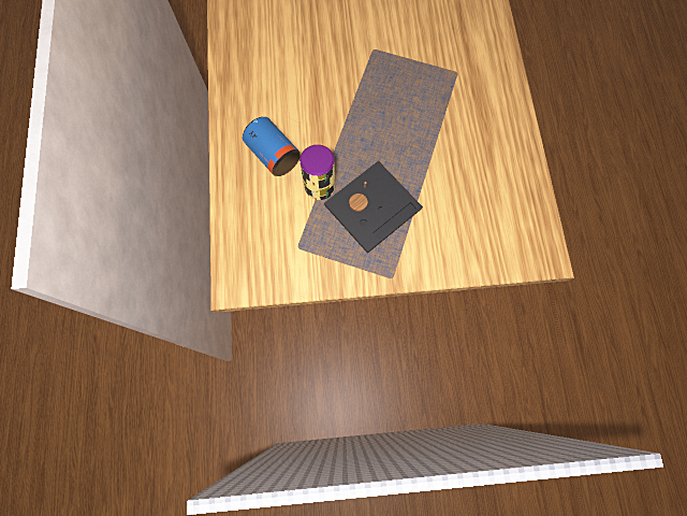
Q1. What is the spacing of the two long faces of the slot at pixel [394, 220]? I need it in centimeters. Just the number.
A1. 1.9

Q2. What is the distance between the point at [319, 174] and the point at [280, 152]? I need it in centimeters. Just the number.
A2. 11.9

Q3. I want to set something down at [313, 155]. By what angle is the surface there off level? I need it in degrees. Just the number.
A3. 0

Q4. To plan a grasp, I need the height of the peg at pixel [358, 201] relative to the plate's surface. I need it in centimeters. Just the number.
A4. 0.7

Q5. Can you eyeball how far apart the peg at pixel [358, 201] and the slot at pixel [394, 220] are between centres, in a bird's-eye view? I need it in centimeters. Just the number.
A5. 8.5

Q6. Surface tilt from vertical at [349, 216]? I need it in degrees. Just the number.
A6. 89

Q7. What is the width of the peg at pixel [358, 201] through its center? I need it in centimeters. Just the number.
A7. 3.8

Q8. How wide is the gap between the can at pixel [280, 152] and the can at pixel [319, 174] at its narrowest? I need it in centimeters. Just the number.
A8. 3.5

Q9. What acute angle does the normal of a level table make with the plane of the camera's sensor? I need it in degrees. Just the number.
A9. 73

